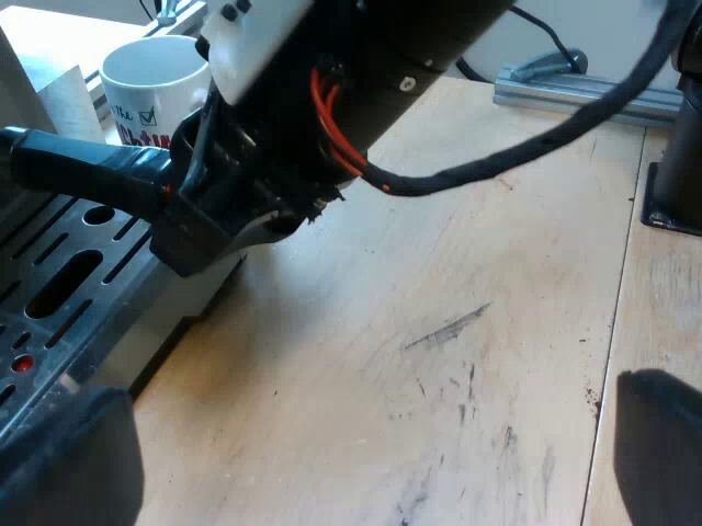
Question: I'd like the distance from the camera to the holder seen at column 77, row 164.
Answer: 28.0 cm.

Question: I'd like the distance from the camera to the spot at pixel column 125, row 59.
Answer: 50.7 cm.

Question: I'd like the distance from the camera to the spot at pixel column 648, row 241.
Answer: 47.4 cm.

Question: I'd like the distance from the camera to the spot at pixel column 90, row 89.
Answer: 59.2 cm.

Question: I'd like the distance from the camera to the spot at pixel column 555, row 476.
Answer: 34.7 cm.

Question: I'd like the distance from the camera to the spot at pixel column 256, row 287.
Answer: 45.0 cm.

